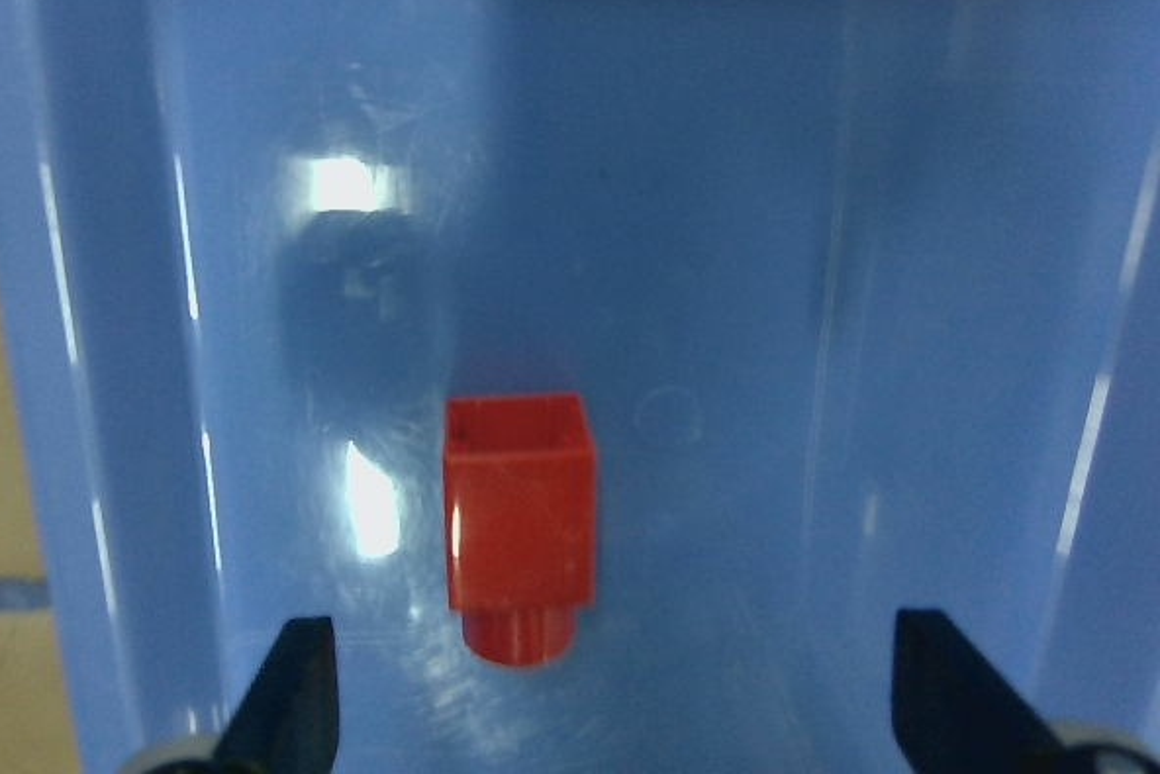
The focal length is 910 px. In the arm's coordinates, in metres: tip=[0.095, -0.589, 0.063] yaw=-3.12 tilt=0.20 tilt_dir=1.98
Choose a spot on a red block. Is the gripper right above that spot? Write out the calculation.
Red block: at (518, 465)
Going straight down, the gripper lands at: (585, 534)
Error right in the image: about -0.014 m
Error up in the image: about 0.016 m
Image right, in the arm's axes = (cos(yaw), sin(yaw)) = (cos(-3.12), sin(-3.12)) = (-1.000, -0.022)
Image up, in the arm's axes = (-sin(yaw), cos(yaw)) = (0.022, -1.000)
Move = error right * image right + error up * image up = -0.014 * (-1.000, -0.022) + 0.016 * (0.022, -1.000) = (0.014, -0.016) m
New position = tip + move = (0.095, -0.589) + (0.014, -0.016) = (0.109, -0.605) m
Length of the move = sqrt(0.014^2 + (-0.016)^2) = 0.021 m
Lined up (within 0.02 m)? 0.021 >= 0.02, so no
